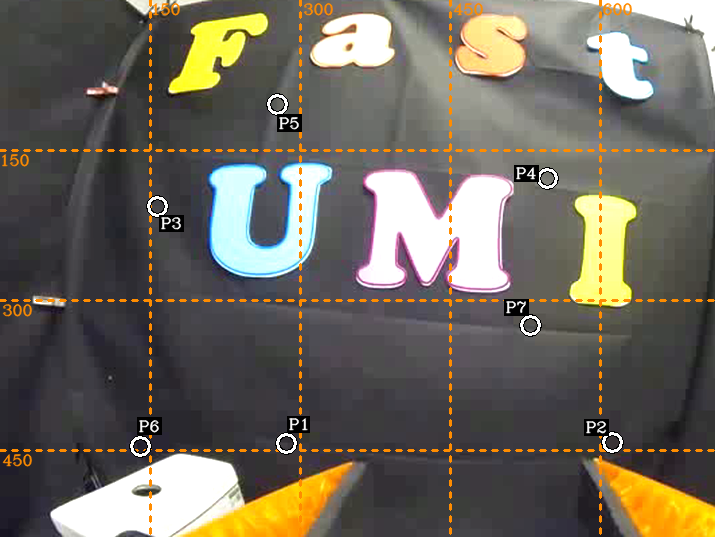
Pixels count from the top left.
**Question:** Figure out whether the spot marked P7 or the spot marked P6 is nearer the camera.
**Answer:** the spot marked P7

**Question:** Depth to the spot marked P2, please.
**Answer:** 88.7cm

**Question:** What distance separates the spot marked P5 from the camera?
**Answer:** 111.5cm

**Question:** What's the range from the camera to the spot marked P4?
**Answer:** 98.2cm

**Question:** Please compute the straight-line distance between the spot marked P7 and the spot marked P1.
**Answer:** 67.4cm

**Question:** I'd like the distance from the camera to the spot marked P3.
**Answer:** 112.4cm

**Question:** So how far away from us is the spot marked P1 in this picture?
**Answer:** 99.5cm

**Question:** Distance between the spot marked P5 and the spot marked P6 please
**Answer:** 114.8cm

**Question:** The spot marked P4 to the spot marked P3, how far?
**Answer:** 102.7cm

